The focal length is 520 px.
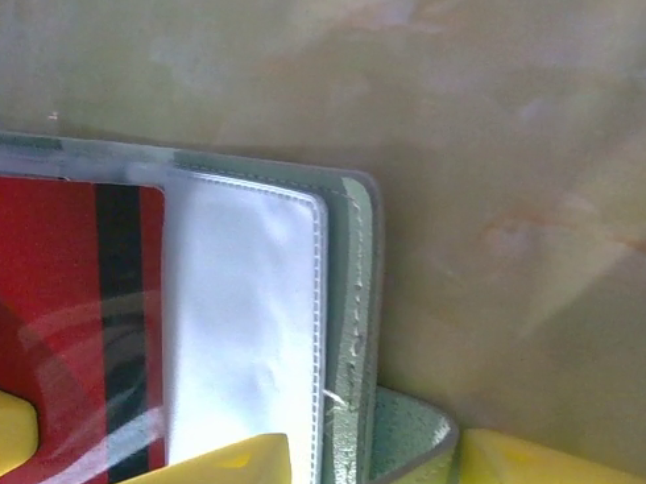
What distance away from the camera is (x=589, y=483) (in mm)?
66

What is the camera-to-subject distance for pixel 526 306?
81mm

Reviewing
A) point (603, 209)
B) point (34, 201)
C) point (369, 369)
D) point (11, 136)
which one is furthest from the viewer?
point (11, 136)

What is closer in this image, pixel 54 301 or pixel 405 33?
pixel 405 33

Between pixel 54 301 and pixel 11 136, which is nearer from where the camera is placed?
pixel 54 301

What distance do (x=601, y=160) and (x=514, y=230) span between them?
0.054ft

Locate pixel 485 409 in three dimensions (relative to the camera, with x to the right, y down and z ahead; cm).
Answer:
(2.9, 3.0, 8.8)

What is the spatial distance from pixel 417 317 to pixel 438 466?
26 mm

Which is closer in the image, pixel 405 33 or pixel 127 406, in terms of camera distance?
pixel 405 33

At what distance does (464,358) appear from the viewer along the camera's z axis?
0.088m

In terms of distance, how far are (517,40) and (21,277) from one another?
122 millimetres

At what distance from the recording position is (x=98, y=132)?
14.0 cm

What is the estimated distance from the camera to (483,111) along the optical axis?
0.081 metres

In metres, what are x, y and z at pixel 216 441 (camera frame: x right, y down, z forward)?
(-0.025, 0.047, 0.123)

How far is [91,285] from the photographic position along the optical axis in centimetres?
12.8

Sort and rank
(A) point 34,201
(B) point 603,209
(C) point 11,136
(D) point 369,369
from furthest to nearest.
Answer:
1. (C) point 11,136
2. (A) point 34,201
3. (D) point 369,369
4. (B) point 603,209

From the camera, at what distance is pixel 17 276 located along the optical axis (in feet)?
0.427

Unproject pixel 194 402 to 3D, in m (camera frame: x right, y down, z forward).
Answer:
(-0.031, 0.039, 0.125)

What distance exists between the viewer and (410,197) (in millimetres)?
90

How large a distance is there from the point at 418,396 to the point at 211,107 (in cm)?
7.5

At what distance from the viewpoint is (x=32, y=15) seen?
0.490 ft

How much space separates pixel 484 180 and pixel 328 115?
0.033 metres
